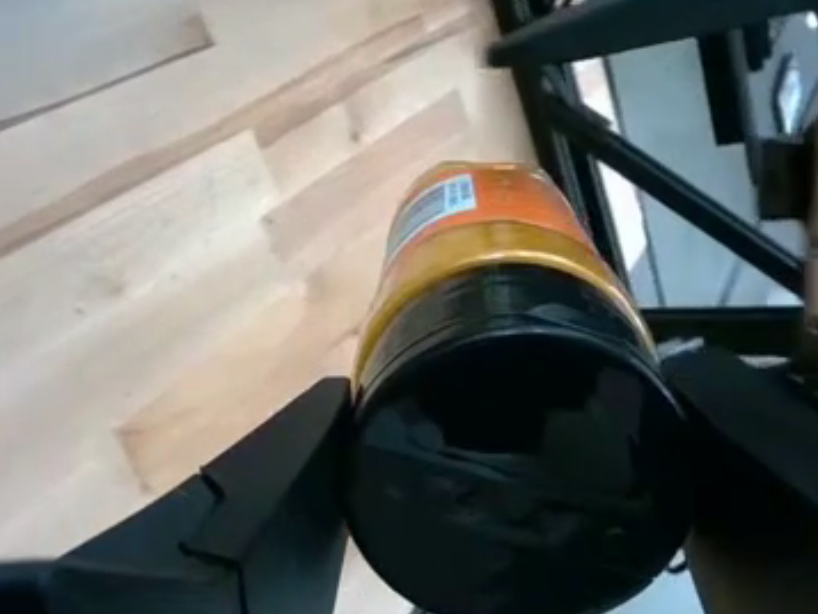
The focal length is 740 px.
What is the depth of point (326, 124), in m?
0.435
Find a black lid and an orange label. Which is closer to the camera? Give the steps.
Black lid: at (516, 463), depth ≈ 8.7 cm
Orange label: at (470, 193), depth ≈ 13.1 cm
Comparison: 8.7 < 13.1
Closer to the camera: black lid
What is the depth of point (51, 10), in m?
0.307
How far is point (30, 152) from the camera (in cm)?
29.8
